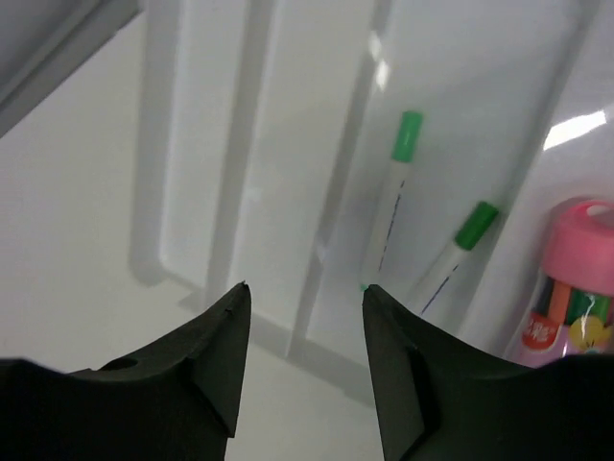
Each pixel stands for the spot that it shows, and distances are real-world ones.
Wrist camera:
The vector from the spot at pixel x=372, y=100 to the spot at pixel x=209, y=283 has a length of 0.200 metres.
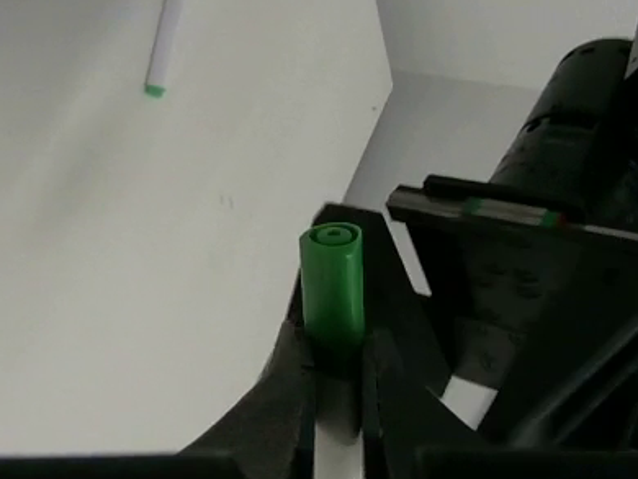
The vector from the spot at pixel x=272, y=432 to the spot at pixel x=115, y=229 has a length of 0.387 metres.
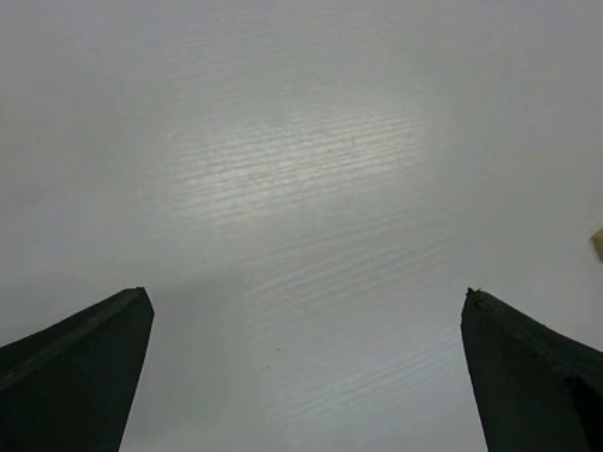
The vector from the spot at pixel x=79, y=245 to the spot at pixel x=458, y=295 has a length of 0.224 metres.
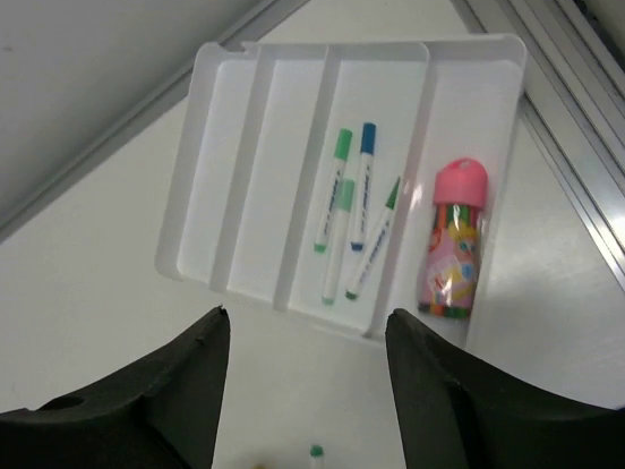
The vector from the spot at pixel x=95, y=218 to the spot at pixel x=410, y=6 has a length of 0.463 metres.
